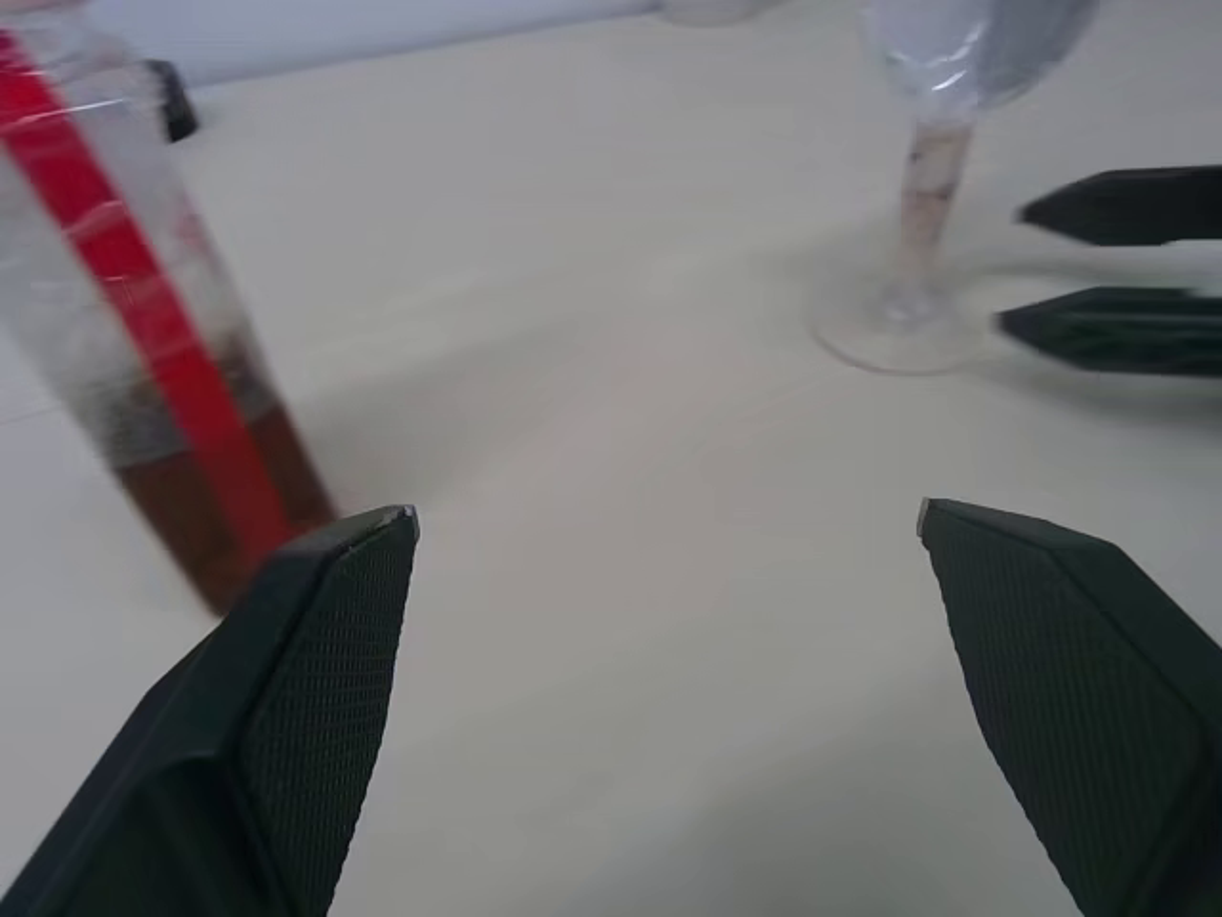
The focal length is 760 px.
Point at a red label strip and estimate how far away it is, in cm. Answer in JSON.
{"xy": [41, 134], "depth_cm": 12.9}
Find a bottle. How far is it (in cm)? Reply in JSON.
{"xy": [121, 304], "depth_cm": 14.9}
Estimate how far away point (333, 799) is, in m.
0.070
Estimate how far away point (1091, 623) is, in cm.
6.9
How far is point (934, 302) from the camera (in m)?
0.292
